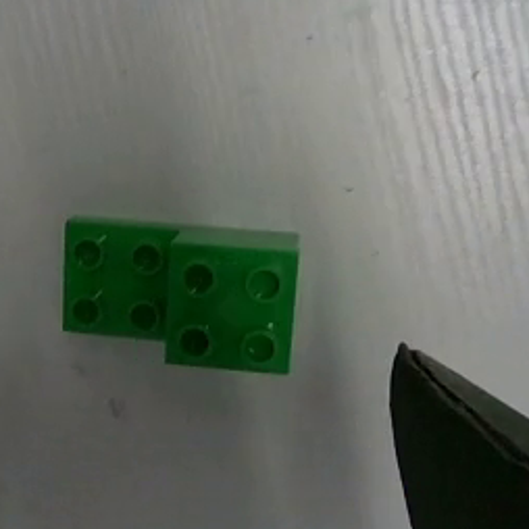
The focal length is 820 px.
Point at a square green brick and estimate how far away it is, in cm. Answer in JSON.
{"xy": [234, 275], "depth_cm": 19.7}
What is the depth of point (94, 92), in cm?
22.1
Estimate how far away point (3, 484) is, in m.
0.250
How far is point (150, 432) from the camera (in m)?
0.241
